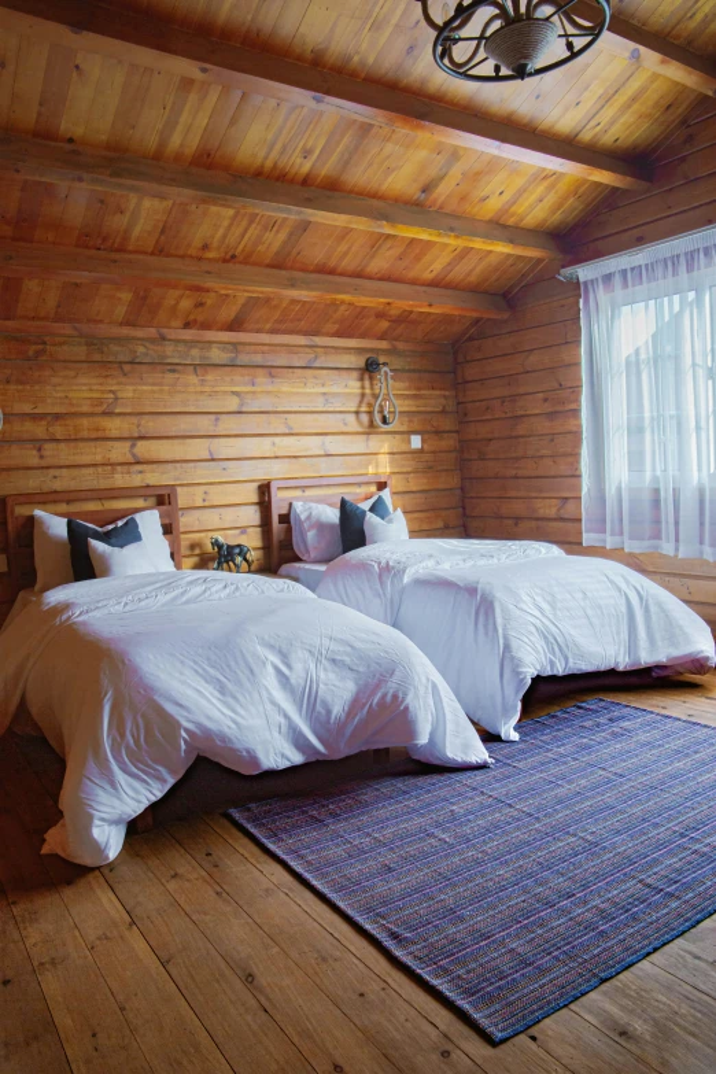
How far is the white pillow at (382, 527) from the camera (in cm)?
504.7
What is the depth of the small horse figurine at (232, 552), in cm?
480.5
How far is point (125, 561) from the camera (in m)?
4.020
